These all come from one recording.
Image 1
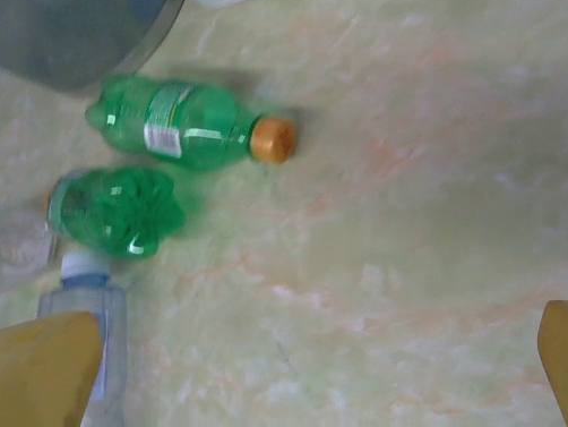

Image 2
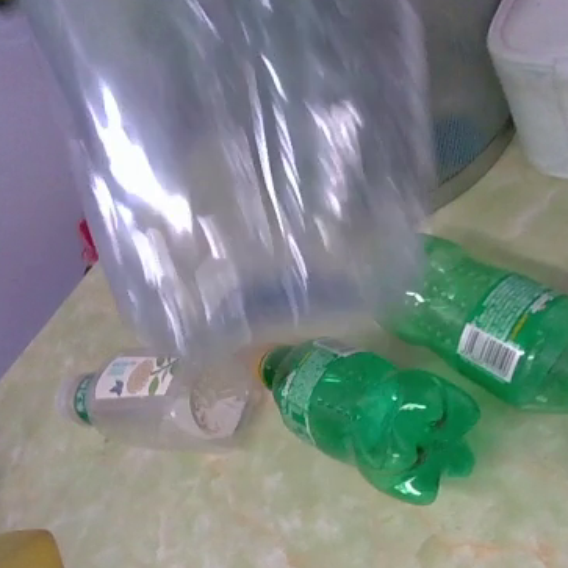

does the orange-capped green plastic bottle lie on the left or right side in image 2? right
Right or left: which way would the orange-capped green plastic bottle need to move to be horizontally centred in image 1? right
